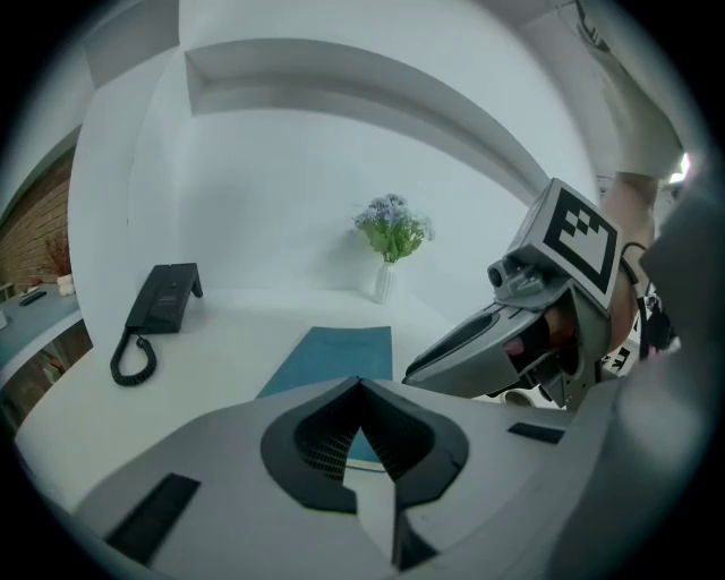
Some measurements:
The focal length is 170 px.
Query: Estimate how far from the lens the spot at 222,346 is. Tell me briefly.
Result: Depth: 22.5 cm.
Query: distance from camera to the spot at 315,216? Tell me briefly.
Result: 47.4 cm, roughly.
Query: For this image, determine the depth of the spot at 249,232. Answer in a sentence.
Result: The spot at 249,232 sits about 43.0 cm away.
Query: Find the distance between the spot at 219,239 and the spot at 222,346. Tell me briefly.
Result: Straight line: 35.9 cm.
